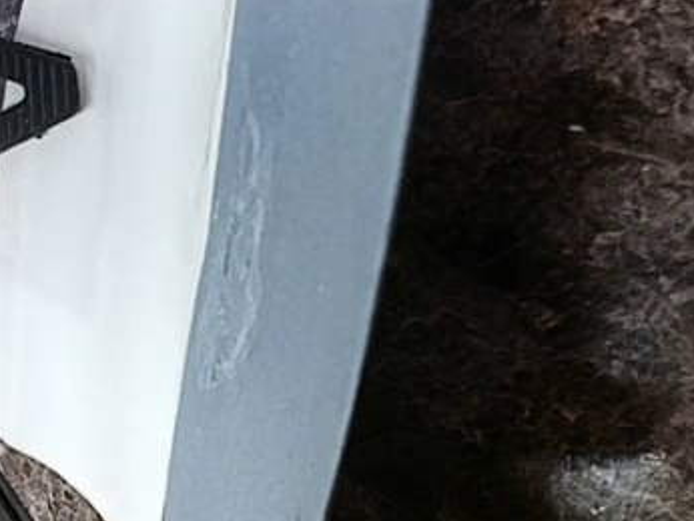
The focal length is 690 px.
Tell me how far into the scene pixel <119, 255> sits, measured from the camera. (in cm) From where the picture was taken, pixel <119, 255> is about 17.1 centimetres away.
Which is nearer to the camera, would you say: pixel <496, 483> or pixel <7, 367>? Between pixel <496, 483> and pixel <7, 367>, the one that comes first in depth is pixel <496, 483>.
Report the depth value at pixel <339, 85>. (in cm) Pixel <339, 85> lies at roughly 10.4 centimetres from the camera.
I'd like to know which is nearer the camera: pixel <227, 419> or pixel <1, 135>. Looking at pixel <227, 419> and pixel <1, 135>, what sits nearer the lens is pixel <227, 419>.
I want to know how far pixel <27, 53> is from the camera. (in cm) The distance between the camera and pixel <27, 53> comes out to 16.7 centimetres.
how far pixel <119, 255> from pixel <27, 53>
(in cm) The actual distance between pixel <119, 255> and pixel <27, 53> is close to 6.2 centimetres.
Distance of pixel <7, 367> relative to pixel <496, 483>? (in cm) The estimated distance from pixel <7, 367> to pixel <496, 483> is 18.9 centimetres.
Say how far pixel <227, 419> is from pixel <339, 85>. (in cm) Going straight from pixel <227, 419> to pixel <339, 85> covers 7.3 centimetres.
